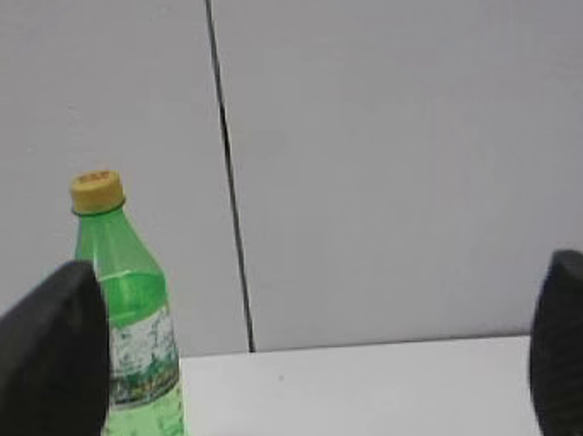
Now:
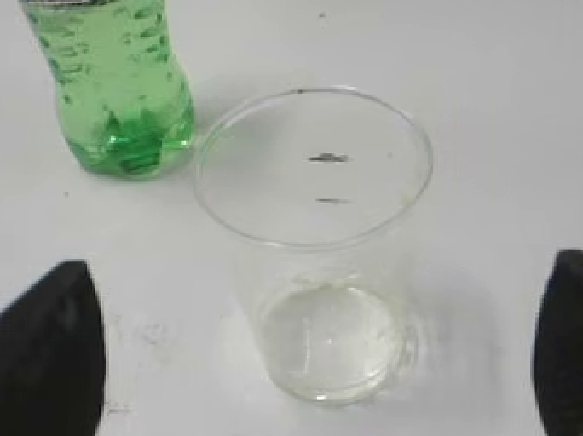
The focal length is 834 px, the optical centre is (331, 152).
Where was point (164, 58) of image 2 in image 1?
[181, 432]
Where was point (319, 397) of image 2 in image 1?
out of view
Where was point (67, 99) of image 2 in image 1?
out of view
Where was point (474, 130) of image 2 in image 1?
out of view
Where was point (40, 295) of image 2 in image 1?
on the gripper
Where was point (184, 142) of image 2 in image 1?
out of view
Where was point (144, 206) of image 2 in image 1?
out of view
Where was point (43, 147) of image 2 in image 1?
out of view
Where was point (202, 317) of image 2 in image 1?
out of view
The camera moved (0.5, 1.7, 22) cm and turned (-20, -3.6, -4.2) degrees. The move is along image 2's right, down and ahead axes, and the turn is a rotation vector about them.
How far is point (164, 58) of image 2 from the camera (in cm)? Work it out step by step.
Same point in image 1: (181, 432)
Lens distortion: small
Corrected for the turn = (181, 432) rotated by (20, 3.6, 4.2) degrees = (233, 121)
Parallax in x = 233 - 164 = 69 px
Pixels from centre = 233 - 331 = -98 px
Depth = (focal length · move right - pixels from centre · move ahead) / parallax = (834 · 0.5 - (-98) · 22) / 69 = (417 - (-2156)) / 69 = 2573 / 69 = 37.3 cm
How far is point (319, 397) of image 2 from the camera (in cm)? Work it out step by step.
Same point in image 1: out of view, so can't triangulate
Estimated depth ≈ 29.2 cm
